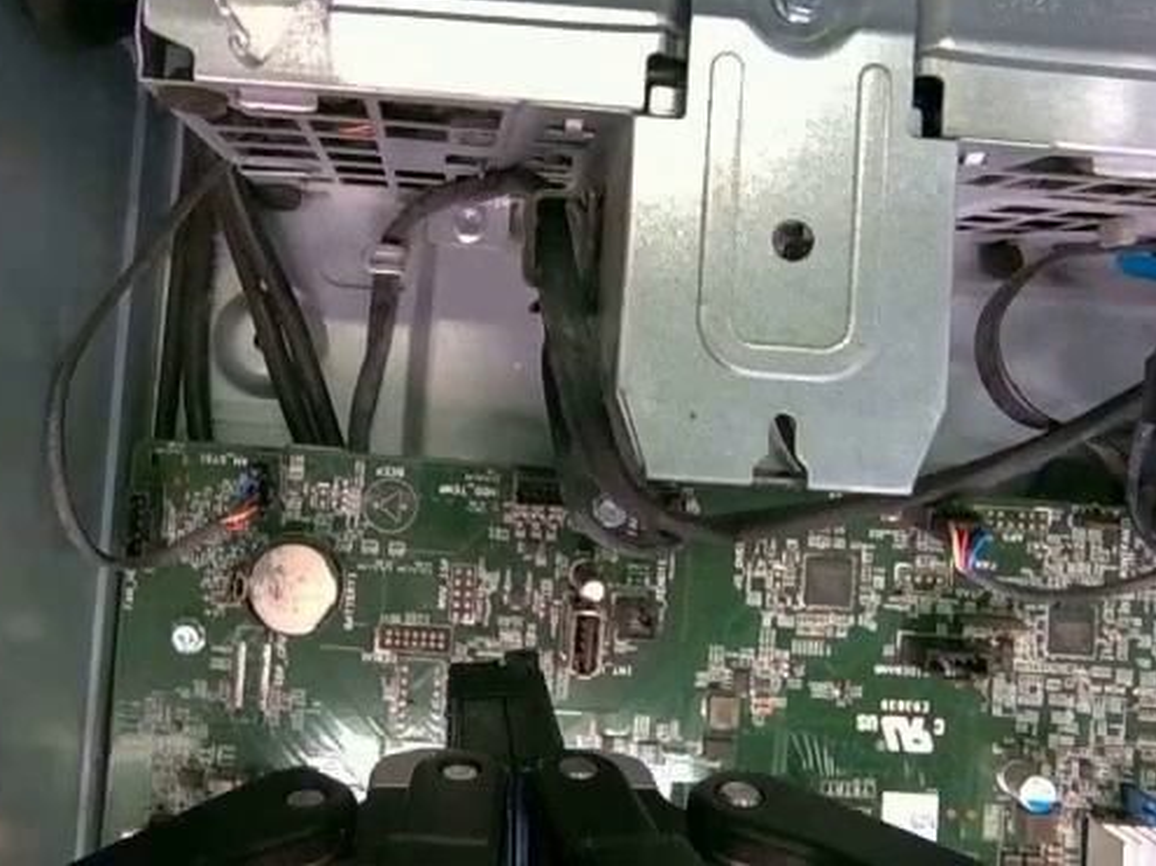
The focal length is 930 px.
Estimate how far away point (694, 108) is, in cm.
13.4
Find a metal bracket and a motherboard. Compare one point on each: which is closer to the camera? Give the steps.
Metal bracket: pixel (785, 225), depth ≈ 13.4 cm
Motherboard: pixel (832, 661), depth ≈ 21.3 cm
Compare the depths: 13.4 < 21.3
Answer: metal bracket
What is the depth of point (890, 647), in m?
0.213
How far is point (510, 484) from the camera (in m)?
0.214
